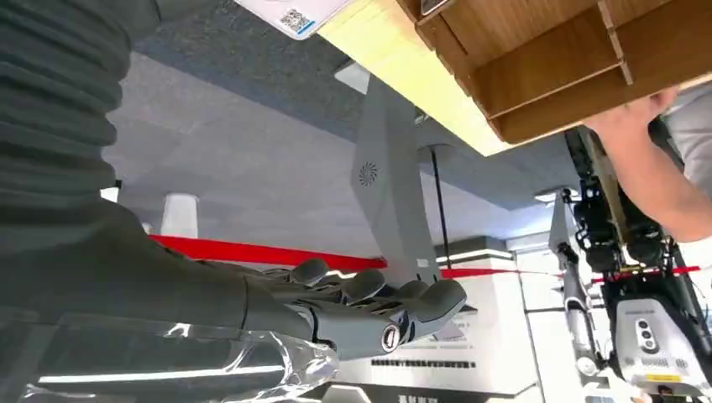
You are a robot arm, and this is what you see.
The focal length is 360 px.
the surface at (557,37) depth from viewpoint: 0.27 m
the surface at (581,150) depth estimate: 1.94 m
distance camera to the surface at (564,102): 0.29 m
depth at the surface at (662,352): 1.49 m
nearer the camera, the surface at (573,257) or the surface at (514,74): The surface at (514,74)
